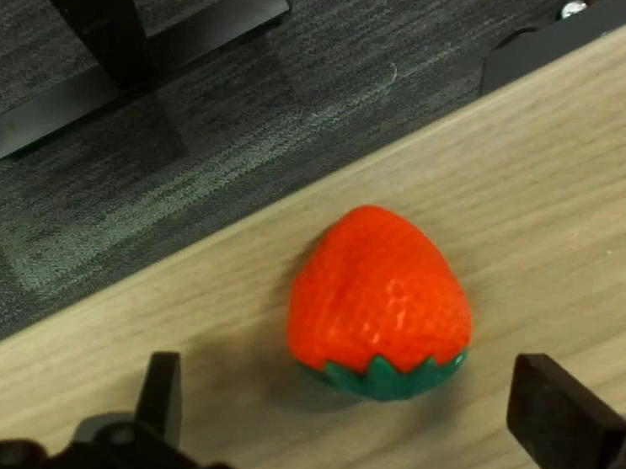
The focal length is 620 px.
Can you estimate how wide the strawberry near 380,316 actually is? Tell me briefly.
Around 4.7 cm, I'd say.
